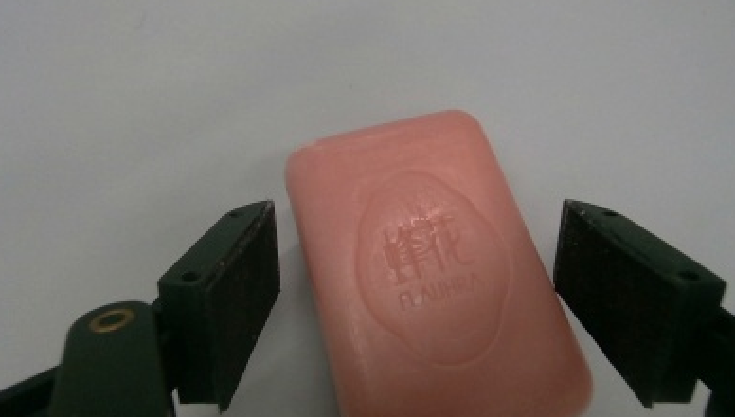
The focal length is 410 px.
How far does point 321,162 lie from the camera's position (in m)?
0.100

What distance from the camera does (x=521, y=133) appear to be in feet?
0.447

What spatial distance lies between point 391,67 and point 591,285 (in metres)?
0.098

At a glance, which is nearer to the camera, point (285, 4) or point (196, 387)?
point (196, 387)

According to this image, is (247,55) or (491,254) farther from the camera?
(247,55)

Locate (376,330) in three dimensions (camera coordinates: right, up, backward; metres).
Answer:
(0.002, -0.025, -0.086)

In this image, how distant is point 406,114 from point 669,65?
102 mm

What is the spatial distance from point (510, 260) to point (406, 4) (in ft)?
0.367

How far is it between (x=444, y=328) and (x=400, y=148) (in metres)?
0.043

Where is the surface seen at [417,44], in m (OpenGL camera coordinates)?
(0.018, 0.060, -0.149)

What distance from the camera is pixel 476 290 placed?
8.8cm

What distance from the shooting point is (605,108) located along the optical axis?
0.140 meters

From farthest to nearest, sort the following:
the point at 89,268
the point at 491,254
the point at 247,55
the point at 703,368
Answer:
1. the point at 247,55
2. the point at 89,268
3. the point at 491,254
4. the point at 703,368

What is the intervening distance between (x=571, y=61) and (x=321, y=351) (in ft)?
0.433

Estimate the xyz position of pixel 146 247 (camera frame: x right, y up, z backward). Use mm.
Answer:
(-64, -11, -120)

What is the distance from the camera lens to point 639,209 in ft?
0.417

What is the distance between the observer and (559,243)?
3.71 inches

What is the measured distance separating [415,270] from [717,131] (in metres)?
0.127

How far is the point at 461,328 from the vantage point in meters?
0.086

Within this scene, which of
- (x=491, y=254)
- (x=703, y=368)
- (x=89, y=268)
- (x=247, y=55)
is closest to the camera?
(x=703, y=368)

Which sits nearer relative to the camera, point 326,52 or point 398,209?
point 398,209

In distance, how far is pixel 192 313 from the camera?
0.212 feet

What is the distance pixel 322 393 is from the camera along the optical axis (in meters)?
0.107
